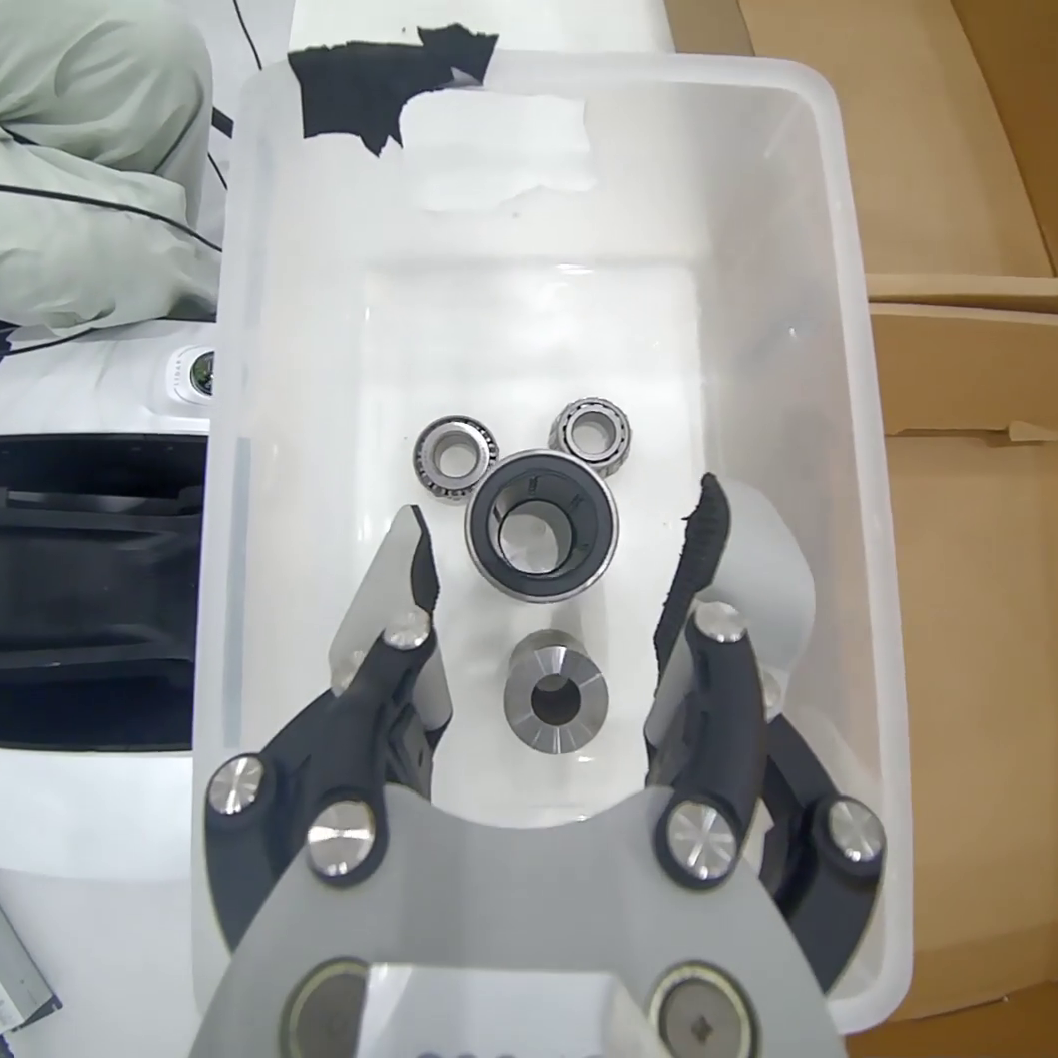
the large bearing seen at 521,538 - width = 5 centimeters
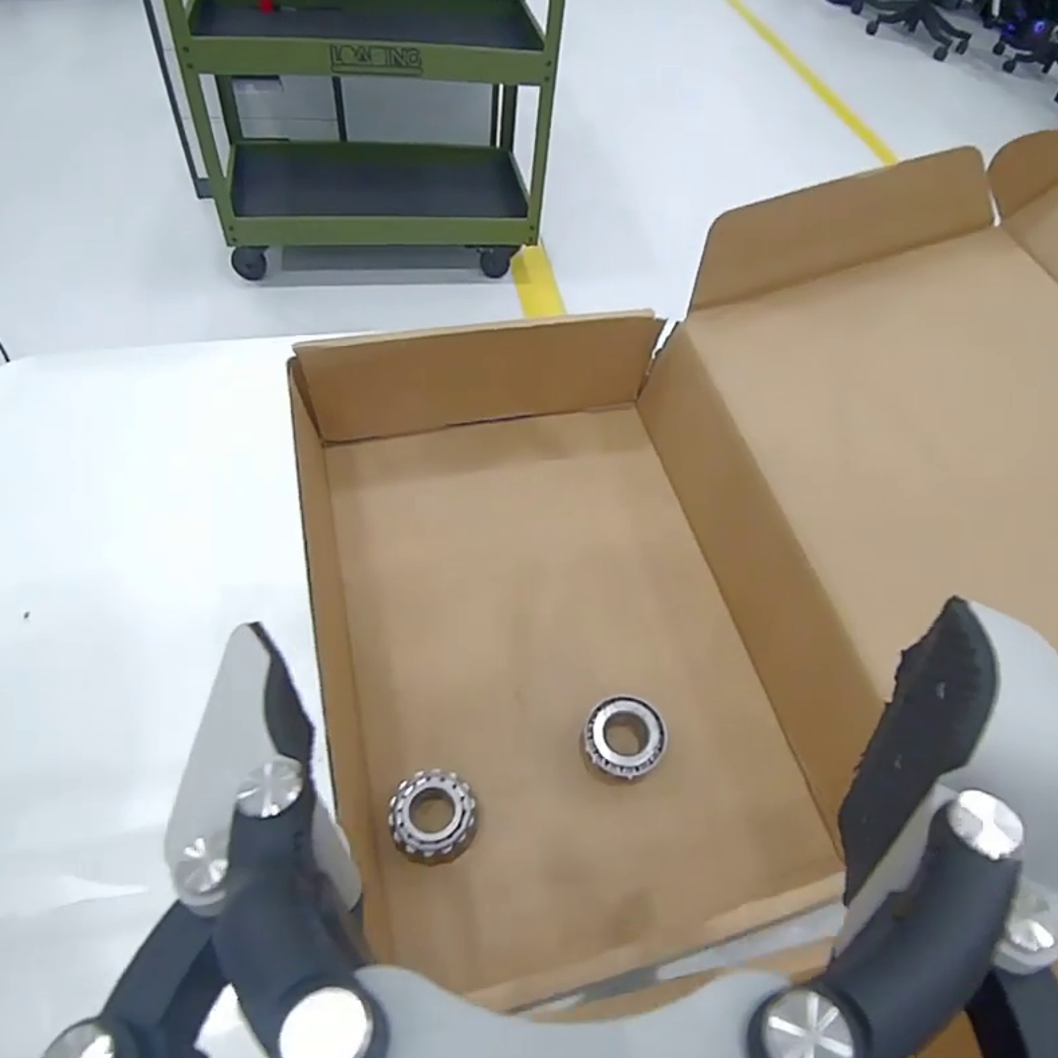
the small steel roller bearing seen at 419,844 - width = 4 centimeters
